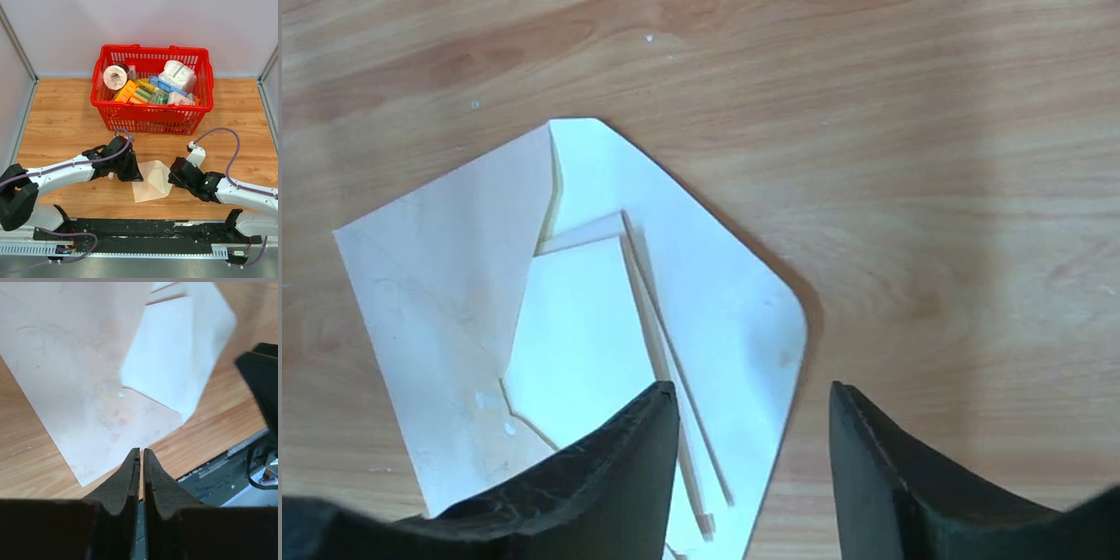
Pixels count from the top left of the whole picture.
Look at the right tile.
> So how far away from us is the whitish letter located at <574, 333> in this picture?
Estimated at 19.9 centimetres.
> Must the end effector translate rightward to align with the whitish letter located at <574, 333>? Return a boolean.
false
